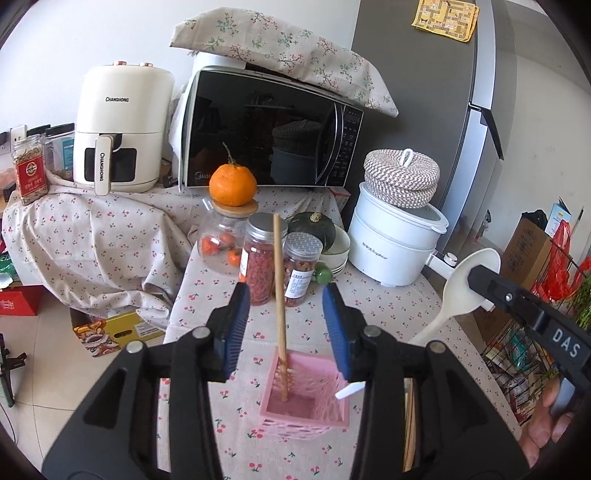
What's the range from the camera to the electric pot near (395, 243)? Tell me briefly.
Roughly 41.8 cm from the viewpoint.
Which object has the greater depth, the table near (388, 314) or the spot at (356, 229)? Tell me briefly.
The farther one is the spot at (356, 229).
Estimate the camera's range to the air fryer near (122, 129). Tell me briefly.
Roughly 33.4 cm from the viewpoint.
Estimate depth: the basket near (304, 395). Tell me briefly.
Maybe 23.0 cm.
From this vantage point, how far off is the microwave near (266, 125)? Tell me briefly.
About 44.8 cm.
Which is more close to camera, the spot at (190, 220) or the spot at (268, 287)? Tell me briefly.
The spot at (268, 287), by the look of it.
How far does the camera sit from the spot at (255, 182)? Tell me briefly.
38.1 cm, roughly.
